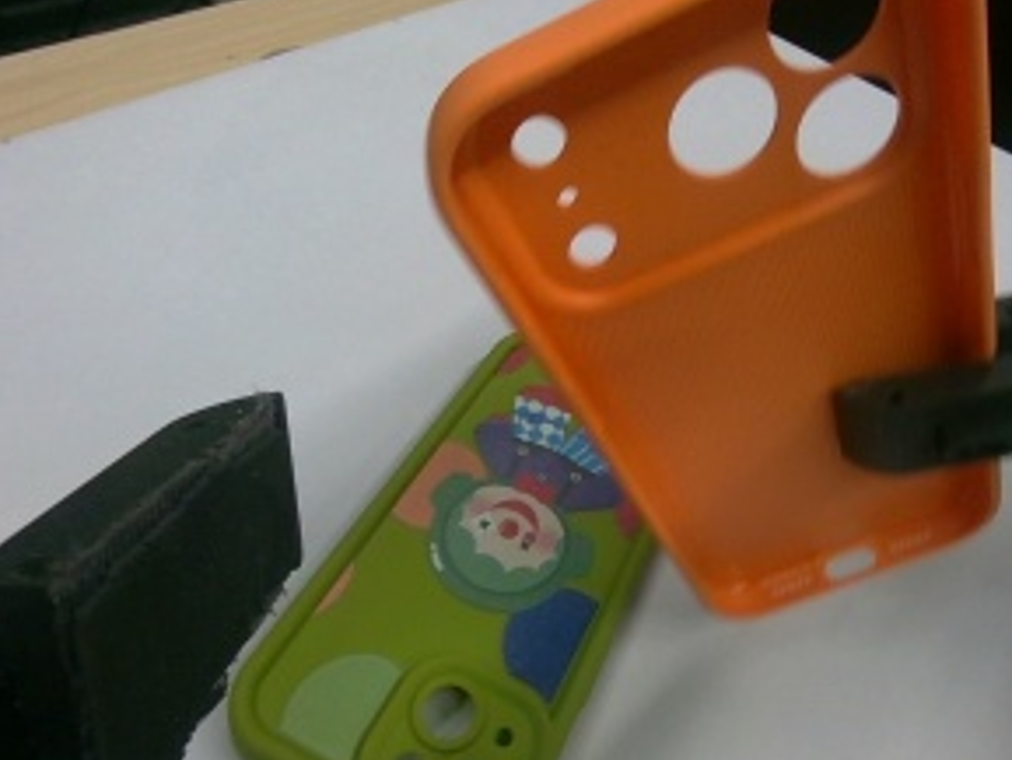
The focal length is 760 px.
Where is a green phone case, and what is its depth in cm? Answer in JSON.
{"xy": [460, 635], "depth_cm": 19.2}
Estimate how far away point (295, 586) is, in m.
0.200
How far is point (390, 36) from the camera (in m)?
0.394
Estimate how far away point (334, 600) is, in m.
0.192
